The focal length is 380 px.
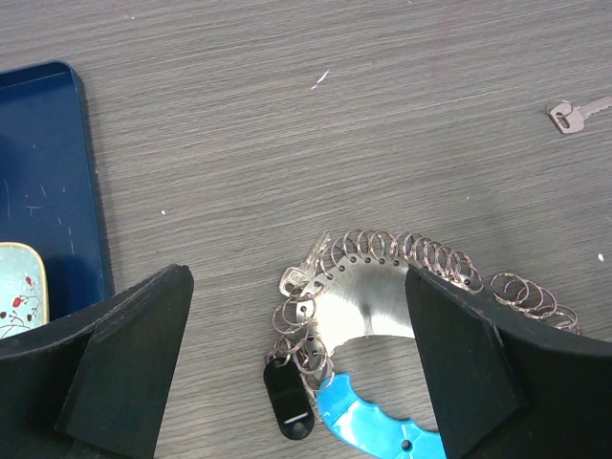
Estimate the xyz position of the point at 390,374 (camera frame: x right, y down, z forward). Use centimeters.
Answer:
(5.2, 8.9, 23.3)

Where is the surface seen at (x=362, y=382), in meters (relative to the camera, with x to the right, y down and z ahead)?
(0.035, 0.093, 0.232)

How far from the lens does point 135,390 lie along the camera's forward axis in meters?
0.10

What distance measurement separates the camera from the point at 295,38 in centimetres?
31.2

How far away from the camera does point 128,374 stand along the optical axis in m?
0.10

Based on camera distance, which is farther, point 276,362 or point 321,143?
point 321,143

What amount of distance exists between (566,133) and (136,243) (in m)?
0.33

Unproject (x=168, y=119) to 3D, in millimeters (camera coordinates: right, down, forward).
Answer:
(-107, -87, 291)

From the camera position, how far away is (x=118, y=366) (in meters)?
0.09

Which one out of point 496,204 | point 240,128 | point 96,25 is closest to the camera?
point 496,204

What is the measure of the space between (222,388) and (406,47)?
0.29 meters

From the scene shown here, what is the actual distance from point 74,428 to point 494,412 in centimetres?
8.9

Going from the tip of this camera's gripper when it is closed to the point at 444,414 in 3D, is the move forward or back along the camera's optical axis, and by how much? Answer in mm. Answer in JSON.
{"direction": "back", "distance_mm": 38}

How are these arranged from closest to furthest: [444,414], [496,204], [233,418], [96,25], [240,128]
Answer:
[444,414] < [233,418] < [496,204] < [240,128] < [96,25]

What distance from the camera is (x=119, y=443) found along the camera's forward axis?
0.09m

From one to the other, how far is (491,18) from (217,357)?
345 millimetres

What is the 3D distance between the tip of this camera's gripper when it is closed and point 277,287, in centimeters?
10.4

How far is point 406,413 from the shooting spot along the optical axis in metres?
0.23

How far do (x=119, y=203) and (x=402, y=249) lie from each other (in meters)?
0.20

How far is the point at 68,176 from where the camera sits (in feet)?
0.89

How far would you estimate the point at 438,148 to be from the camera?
0.28 metres

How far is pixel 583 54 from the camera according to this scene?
30.2 centimetres

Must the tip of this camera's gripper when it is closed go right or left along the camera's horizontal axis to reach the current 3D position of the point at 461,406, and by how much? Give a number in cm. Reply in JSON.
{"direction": "right", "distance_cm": 4.5}

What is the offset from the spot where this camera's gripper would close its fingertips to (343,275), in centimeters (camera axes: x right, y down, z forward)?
(2.8, 1.1, 10.2)

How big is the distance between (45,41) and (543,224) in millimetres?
421

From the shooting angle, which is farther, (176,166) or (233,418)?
(176,166)

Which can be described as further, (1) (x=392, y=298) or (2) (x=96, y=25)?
(2) (x=96, y=25)
